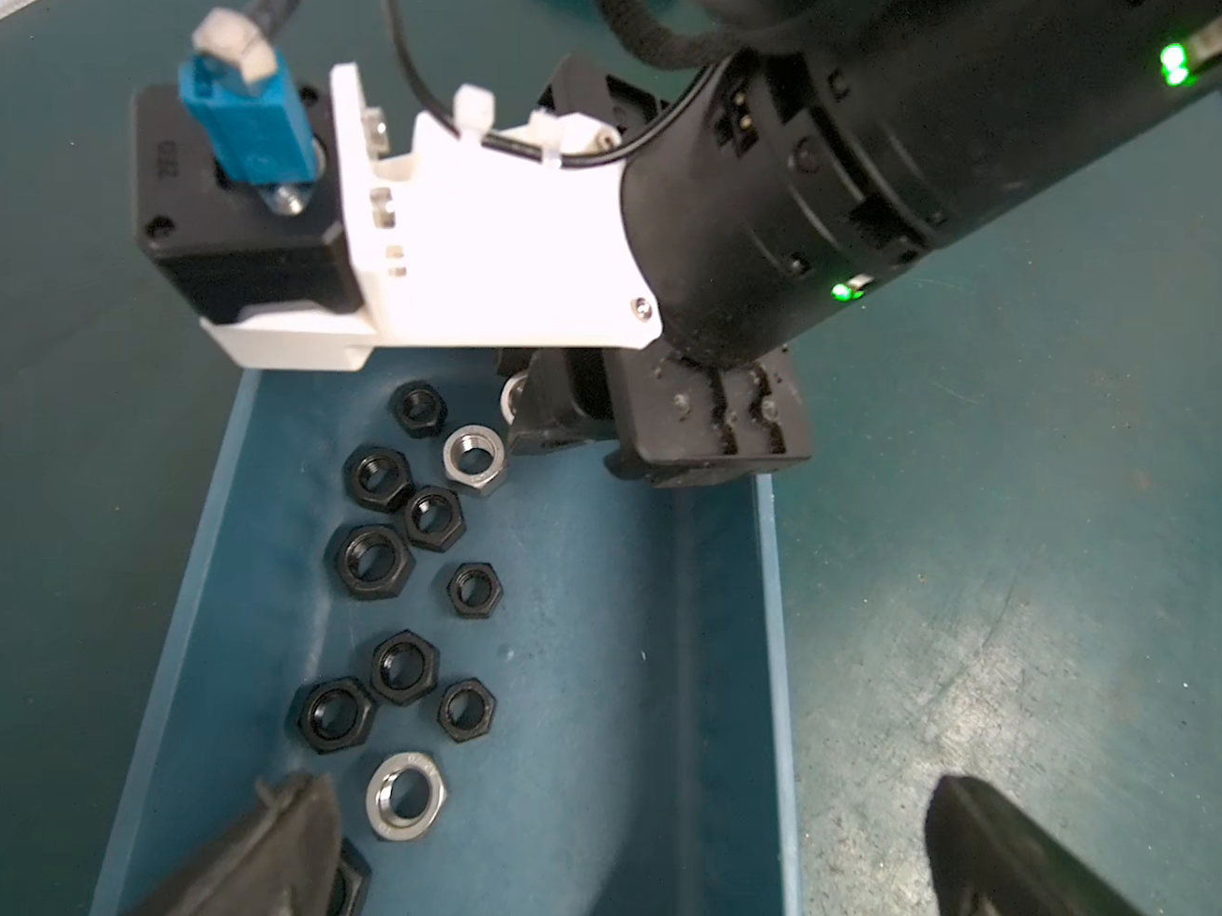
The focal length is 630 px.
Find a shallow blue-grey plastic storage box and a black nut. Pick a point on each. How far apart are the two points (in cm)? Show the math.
Shallow blue-grey plastic storage box: at (589, 901), depth ~ 20.3 cm
Black nut: at (401, 674), depth ~ 21.9 cm
Offset across the image ~ 9.2 cm
Depth offset = 21.9 - 20.3 = 1.6 cm
Straight-line distance = sqrt(offset across the image**2 + depth offset**2) = sqrt(9.2**2 + 1.6**2) = 9.3 cm
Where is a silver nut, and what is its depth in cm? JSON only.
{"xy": [476, 440], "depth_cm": 24.9}
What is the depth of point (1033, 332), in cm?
32.0
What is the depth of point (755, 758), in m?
0.183
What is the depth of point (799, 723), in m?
0.235
